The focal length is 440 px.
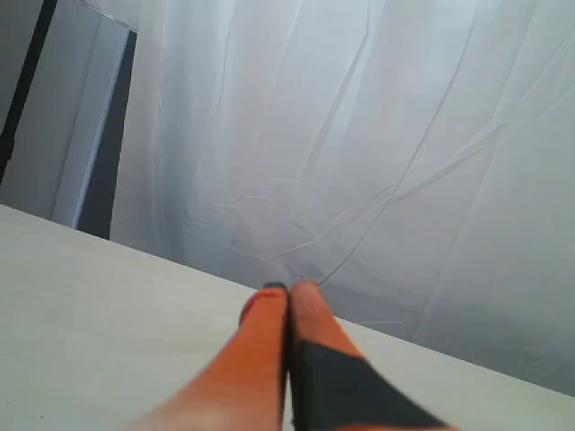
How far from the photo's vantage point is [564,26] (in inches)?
27.35

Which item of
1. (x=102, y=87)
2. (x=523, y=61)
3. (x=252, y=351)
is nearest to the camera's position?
(x=252, y=351)

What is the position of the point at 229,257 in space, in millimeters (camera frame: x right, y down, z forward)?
(-107, 117, 837)

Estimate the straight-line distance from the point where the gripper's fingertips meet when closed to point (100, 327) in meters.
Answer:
0.43

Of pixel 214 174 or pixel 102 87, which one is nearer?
pixel 214 174

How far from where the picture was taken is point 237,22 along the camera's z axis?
73.0 cm

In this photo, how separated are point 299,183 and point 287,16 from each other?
279 millimetres

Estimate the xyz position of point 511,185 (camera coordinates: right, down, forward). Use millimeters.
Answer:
(390, -17, 771)

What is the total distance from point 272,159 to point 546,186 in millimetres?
475

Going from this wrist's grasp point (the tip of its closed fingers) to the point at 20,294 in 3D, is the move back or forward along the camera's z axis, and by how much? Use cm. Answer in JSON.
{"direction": "forward", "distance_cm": 36.9}

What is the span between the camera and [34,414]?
35.5cm

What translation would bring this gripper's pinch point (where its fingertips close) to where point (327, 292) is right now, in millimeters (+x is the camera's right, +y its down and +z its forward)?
(77, 153, 723)

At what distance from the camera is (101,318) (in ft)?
1.65

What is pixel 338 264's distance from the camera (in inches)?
32.59

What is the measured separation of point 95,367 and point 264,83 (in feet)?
1.65

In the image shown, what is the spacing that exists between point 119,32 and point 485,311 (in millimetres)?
923

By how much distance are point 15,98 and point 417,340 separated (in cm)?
82.6

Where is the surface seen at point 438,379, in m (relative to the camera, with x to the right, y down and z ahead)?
(0.223, 0.268, 0.651)

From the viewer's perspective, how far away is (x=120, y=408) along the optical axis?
15.39 inches

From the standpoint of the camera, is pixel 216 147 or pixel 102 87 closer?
pixel 216 147

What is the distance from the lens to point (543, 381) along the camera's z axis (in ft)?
2.87

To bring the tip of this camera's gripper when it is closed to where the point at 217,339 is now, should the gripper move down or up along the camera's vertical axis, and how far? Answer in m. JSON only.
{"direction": "down", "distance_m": 0.144}

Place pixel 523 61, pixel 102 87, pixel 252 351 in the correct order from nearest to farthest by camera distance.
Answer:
pixel 252 351 → pixel 523 61 → pixel 102 87

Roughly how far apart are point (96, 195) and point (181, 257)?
1.115ft

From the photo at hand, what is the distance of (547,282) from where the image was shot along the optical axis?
0.82 m

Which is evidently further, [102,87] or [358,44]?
[102,87]

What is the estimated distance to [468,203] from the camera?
2.573 feet
